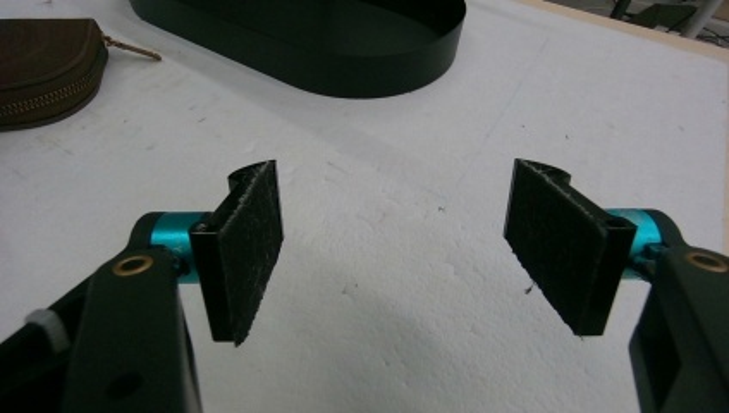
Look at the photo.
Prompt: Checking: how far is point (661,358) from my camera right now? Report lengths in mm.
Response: Relative to the camera, point (661,358) sits at a depth of 65 mm.

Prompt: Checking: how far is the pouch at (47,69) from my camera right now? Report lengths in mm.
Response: Relative to the camera, the pouch at (47,69) sits at a depth of 204 mm.

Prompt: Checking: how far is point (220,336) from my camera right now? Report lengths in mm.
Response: Relative to the camera, point (220,336) sits at a depth of 78 mm.

